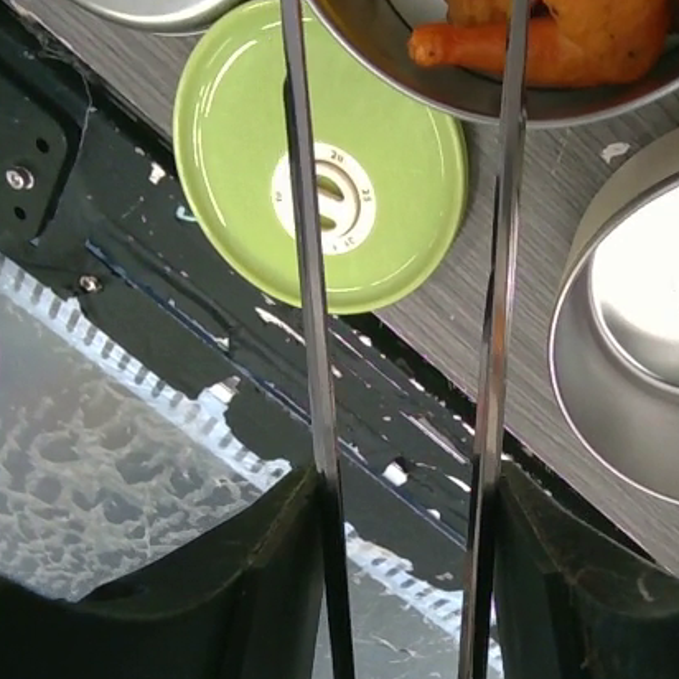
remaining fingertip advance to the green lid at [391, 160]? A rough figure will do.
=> The green lid at [391, 160] is 13 centimetres ahead.
